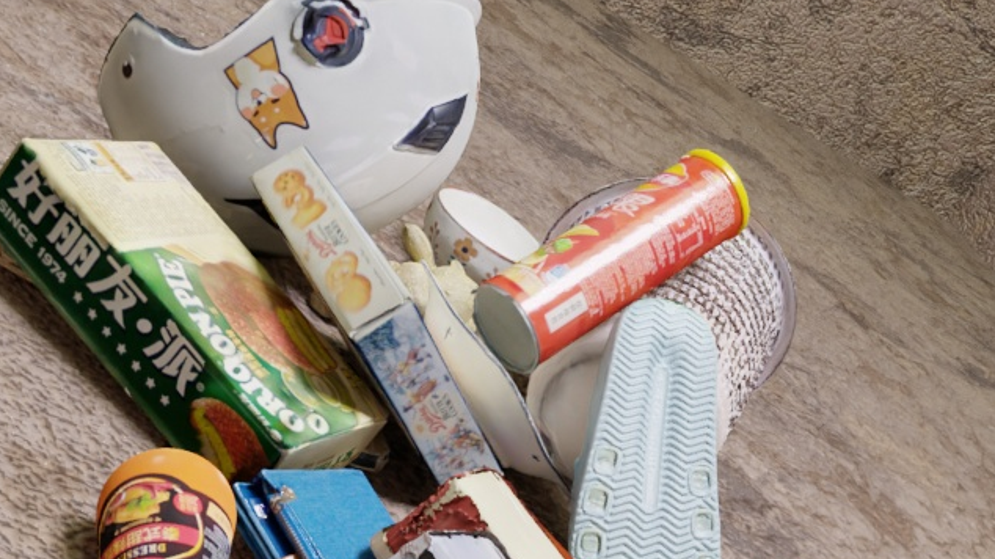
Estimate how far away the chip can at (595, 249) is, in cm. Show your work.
Edge pixels: (484, 342), (737, 173)
Actual size across the view: about 21.5 cm
Size in the image = sqrt((737 - 484)^2 + (342 - 173)^2) = 304 px
Focal length: about 1440 px
Distance = focal length * actual size / size in the image = 1440 * 21.5 / 304 = 101.8 cm
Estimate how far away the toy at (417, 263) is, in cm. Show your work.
Edge pixels: (307, 298), (473, 314)
Actual size across the view: about 12.9 cm
Size in the image = sqrt((473 - 307)^2 + (314 - 298)^2) = 167 px
Distance = focal length * actual size / size in the image = 1440 * 12.9 / 167 = 111.2 cm
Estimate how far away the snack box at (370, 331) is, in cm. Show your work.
Edge pixels: (277, 159), (475, 471)
Actual size across the view: about 23.9 cm
Size in the image = sqrt((475 - 277)^2 + (471 - 159)^2) = 370 px
Distance = focal length * actual size / size in the image = 1440 * 23.9 / 370 = 93.0 cm
